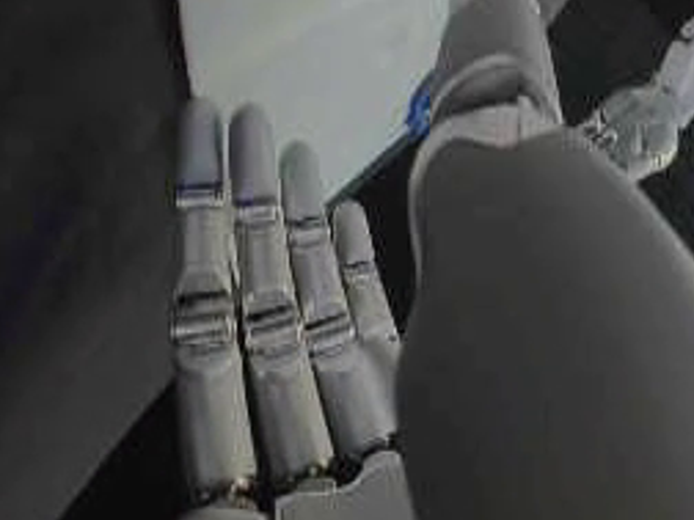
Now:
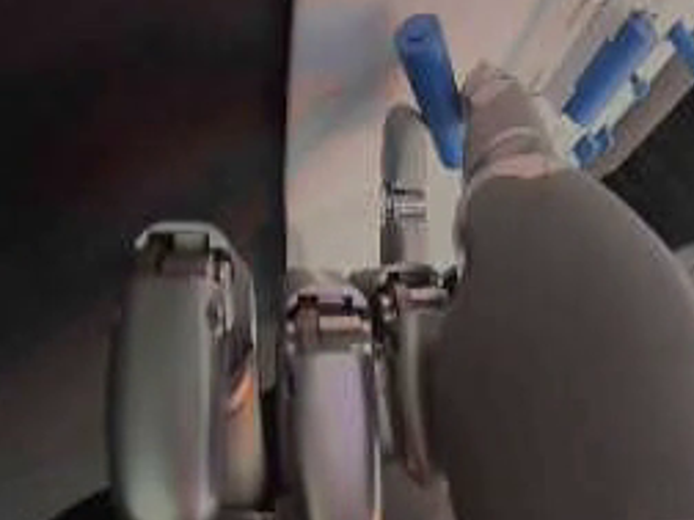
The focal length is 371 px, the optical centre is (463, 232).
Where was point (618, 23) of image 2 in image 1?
out of view
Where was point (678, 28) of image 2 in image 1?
out of view
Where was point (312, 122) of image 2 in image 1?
out of view
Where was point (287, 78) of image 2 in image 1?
out of view
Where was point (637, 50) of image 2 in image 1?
out of view
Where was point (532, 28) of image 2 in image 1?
out of view
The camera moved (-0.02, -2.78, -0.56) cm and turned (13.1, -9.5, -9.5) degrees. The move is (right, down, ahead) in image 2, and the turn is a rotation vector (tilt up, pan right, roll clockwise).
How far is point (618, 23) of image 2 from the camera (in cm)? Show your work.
Match in image 1: out of view, so can't triangulate
Depth ≈ 15.7 cm
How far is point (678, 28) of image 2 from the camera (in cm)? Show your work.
Match in image 1: out of view, so can't triangulate
Depth ≈ 23.9 cm
